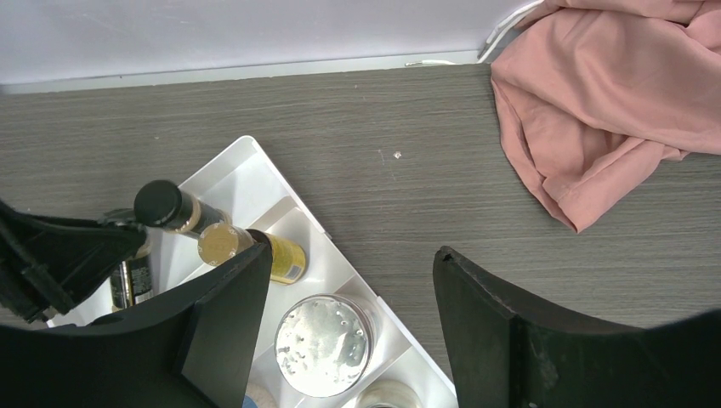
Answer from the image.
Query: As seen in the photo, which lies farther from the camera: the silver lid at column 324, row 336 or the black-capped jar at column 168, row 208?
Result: The black-capped jar
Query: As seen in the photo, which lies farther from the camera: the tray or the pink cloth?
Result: The tray
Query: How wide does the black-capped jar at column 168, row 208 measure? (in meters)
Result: 0.034 m
